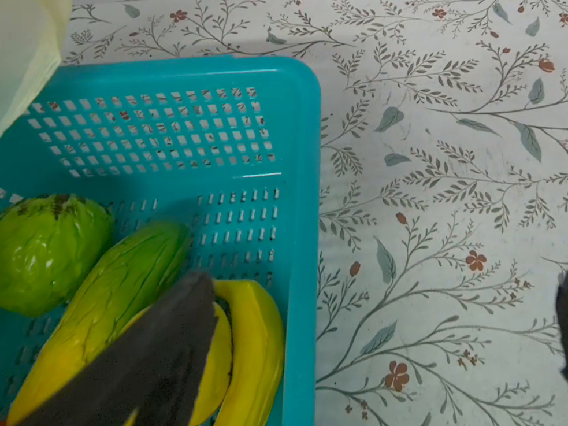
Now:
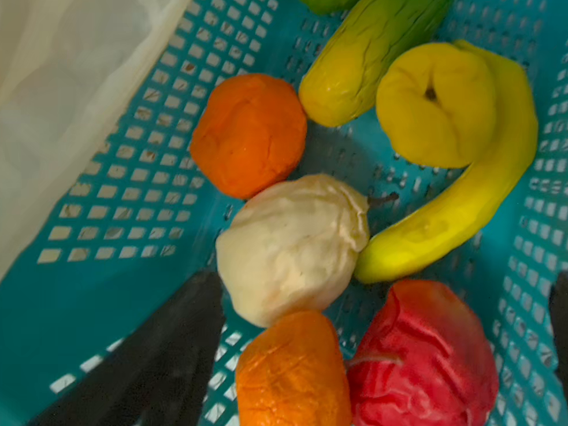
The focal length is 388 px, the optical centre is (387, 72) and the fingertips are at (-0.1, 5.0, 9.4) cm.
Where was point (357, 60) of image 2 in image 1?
[75, 356]
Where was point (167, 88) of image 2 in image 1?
out of view
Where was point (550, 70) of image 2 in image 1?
[289, 267]
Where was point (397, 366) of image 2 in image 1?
out of view
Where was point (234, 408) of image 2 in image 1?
out of view
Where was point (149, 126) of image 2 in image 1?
out of view
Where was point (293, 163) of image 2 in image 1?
out of view
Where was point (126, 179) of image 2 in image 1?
out of view
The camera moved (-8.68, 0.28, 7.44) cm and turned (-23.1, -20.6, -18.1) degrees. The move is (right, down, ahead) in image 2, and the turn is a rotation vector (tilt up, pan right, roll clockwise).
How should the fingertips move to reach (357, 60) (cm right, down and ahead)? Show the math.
Same point in image 1: (75, 356)
Lens distortion: small
Without the rotation = (75, 356) rotated by (23.1, 20.6, 18.1) degrees = (253, 78)
Parallax in x = 253 - 357 = -104 px
Pixels from centre = 253 - 387 = -134 px
Depth = (focal length · move right - pixels from centre · move ahead) / parallax = (388 · (-8.68) - (-134) · 7.44) / (-104) = (-3367.84 - (-996.96)) / (-104) = -2370.88 / (-104) = 22.8 cm
Right of the camera = (x - centre x) · depth / focal length = (357 - 387) · 22.8 / 388 = -1.8 cm
Down from the camera = (y - centre y) · depth / focal length = (60 - 72) · 22.8 / 388 = -0.7 cm
From the fingertips = (right, down, depth) - fingertips = (-1.8, -0.7, 22.8) - (-0.1, 5.0, 9.4) = (-1.7, -5.7, 13.4) cm
Between the fingers? no
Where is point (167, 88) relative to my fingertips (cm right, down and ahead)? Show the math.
Same point in image 1: out of view, so can't triangulate
Depth ≈ 23.0 cm
Right of the camera ≈ -13.0 cm
Down from the camera ≈ 0.8 cm
From the fingertips = (right, down, depth) - fingertips = (-13.0, 0.8, 23.0) - (-0.1, 5.0, 9.4) = (-12.9, -4.2, 13.6) cm
Between the fingers? no
